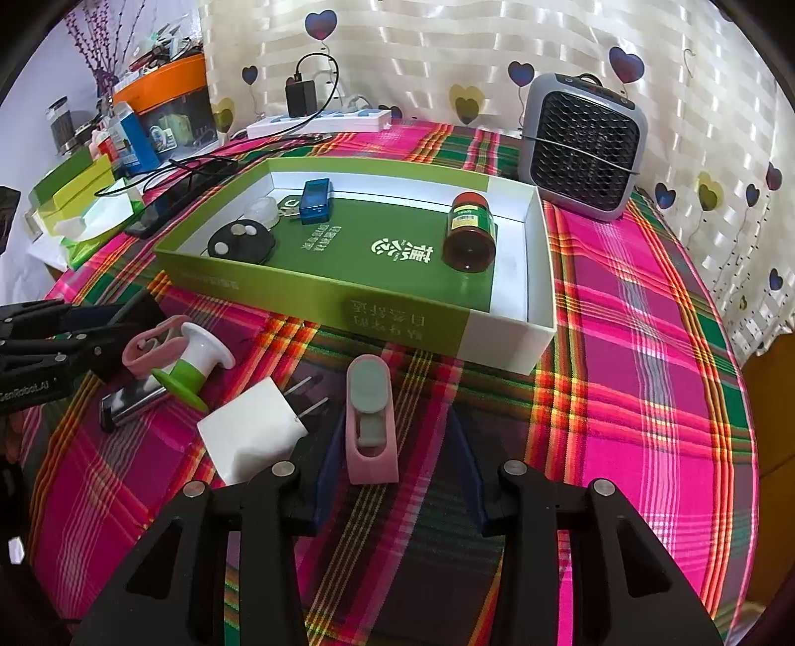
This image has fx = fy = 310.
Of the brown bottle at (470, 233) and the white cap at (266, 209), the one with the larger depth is the white cap.
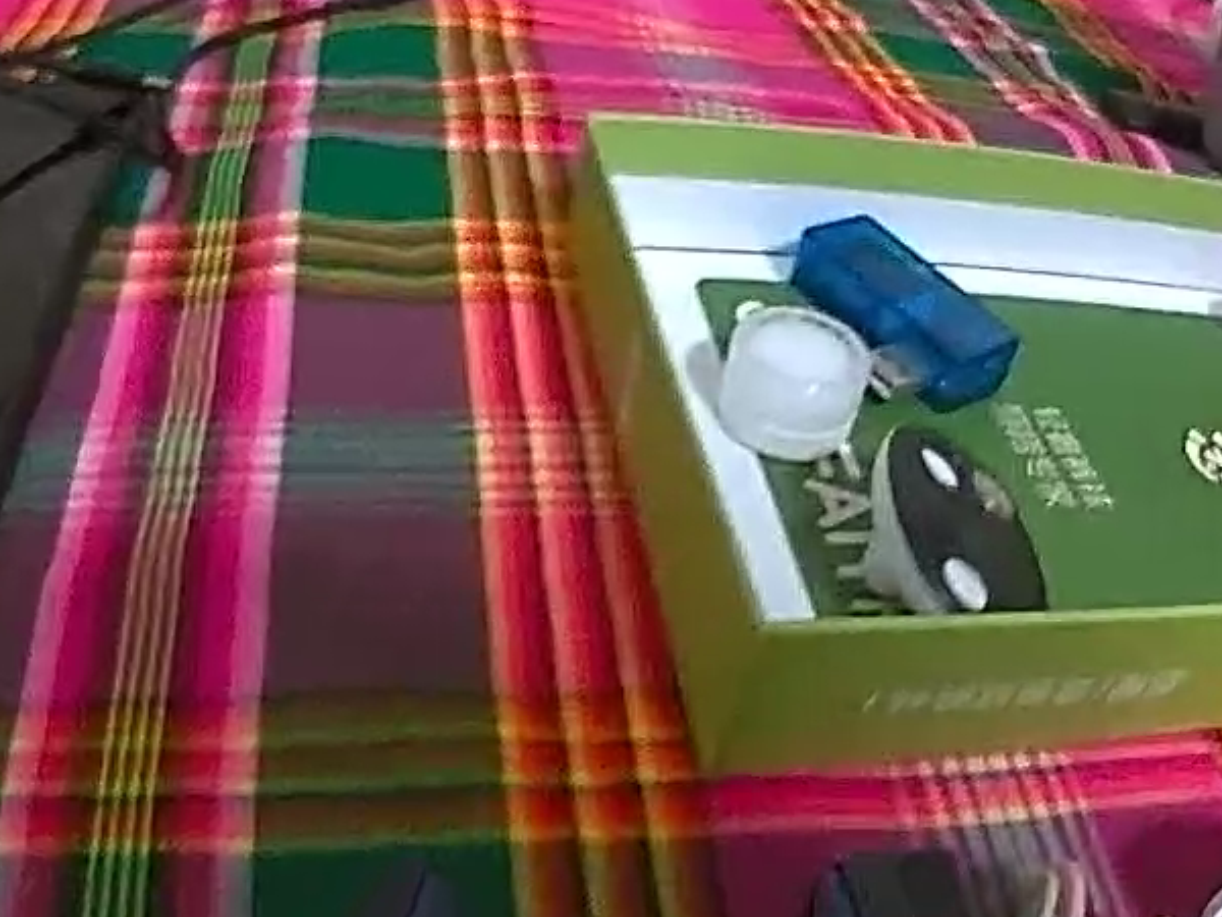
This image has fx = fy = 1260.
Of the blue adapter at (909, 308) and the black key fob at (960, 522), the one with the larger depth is the blue adapter.
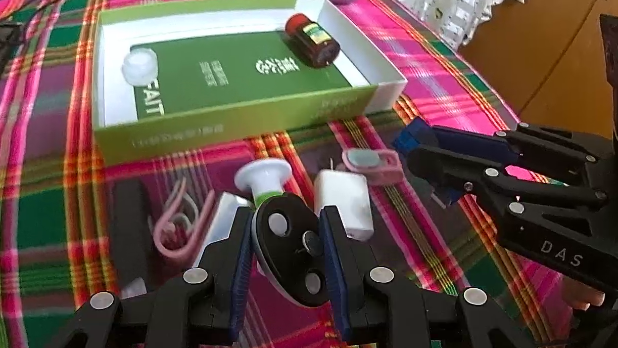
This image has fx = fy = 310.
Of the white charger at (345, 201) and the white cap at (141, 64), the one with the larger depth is the white cap.
